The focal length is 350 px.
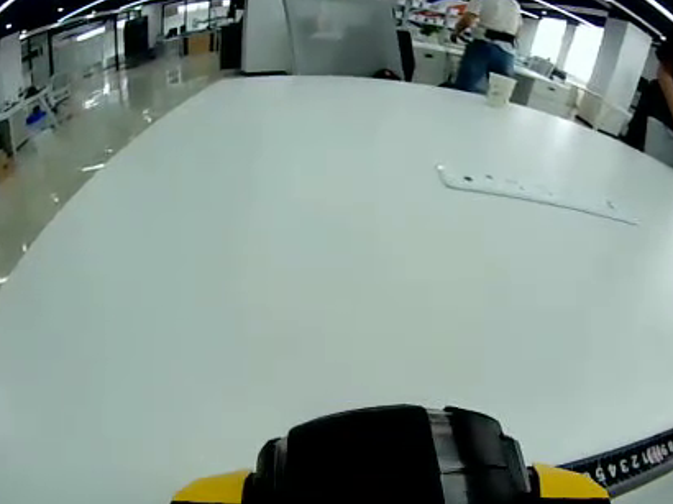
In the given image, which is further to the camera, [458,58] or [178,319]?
[458,58]

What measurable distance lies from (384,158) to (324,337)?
0.860 ft

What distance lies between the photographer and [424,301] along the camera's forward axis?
0.214 metres

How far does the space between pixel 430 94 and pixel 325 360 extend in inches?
29.06

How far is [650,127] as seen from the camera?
0.840 m

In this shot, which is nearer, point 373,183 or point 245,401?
point 245,401

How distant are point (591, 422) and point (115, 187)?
19.15 inches

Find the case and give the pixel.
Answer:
(391, 480)

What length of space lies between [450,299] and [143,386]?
0.196 metres

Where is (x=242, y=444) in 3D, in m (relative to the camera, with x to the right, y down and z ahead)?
(-0.048, 0.086, 0.140)

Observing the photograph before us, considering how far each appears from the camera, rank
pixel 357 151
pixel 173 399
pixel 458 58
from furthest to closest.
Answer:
1. pixel 458 58
2. pixel 357 151
3. pixel 173 399

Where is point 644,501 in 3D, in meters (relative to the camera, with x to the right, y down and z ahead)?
(0.165, 0.131, 0.094)

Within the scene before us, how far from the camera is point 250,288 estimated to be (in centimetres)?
22.0

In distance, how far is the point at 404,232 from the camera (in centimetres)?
27.4

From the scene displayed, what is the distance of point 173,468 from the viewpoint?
0.127m

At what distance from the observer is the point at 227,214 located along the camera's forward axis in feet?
0.946

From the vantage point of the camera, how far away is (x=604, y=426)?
0.137m

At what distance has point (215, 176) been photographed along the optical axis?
0.347 meters
